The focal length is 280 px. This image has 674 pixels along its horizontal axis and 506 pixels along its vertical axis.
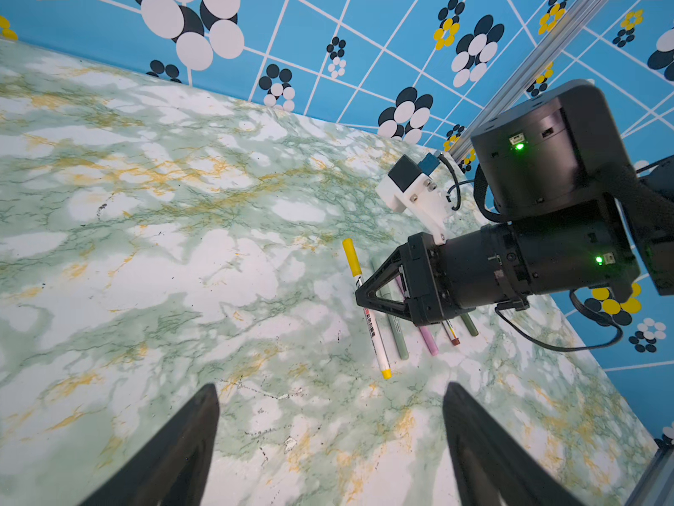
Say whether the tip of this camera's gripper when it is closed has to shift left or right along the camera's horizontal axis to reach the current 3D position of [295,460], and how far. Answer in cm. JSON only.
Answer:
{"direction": "left", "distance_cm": 3.2}

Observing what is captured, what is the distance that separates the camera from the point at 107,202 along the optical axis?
287mm

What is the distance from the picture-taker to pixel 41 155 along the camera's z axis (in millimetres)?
279

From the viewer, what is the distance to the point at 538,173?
17.5 cm

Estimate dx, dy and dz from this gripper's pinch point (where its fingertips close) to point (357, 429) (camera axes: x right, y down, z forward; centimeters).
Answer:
(2.4, 11.7, 19.2)

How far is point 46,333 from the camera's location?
0.214 m

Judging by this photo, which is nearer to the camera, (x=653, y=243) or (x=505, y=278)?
(x=653, y=243)

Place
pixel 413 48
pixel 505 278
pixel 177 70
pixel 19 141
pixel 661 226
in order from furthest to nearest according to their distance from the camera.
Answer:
pixel 413 48 → pixel 177 70 → pixel 19 141 → pixel 505 278 → pixel 661 226

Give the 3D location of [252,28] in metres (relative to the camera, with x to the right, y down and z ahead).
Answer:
(-0.142, -0.352, 0.450)

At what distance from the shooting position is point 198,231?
0.319 meters

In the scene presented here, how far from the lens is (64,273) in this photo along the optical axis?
9.37 inches

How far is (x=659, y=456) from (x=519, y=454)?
2.274ft

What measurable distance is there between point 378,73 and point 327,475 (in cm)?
64.8

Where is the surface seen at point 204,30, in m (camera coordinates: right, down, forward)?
(-0.213, -0.334, 0.427)

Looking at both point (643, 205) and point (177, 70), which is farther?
point (177, 70)

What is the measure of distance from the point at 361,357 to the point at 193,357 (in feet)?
0.584

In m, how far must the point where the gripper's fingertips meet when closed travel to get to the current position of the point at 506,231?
0.184

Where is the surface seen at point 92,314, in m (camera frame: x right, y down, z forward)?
(-0.207, 0.048, 0.233)

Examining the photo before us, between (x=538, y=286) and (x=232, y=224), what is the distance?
0.310m

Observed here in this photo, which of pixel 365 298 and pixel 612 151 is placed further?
pixel 365 298

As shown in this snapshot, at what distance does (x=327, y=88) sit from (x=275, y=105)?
0.116m

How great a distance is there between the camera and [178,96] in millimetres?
422

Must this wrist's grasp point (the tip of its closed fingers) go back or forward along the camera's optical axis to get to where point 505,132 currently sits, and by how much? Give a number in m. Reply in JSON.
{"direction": "forward", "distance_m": 0.075}

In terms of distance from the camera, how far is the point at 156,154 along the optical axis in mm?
347

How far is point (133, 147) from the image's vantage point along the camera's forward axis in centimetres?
33.7

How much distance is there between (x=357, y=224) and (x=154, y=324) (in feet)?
1.006

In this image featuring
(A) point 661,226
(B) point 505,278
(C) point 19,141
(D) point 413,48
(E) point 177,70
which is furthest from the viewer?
(D) point 413,48
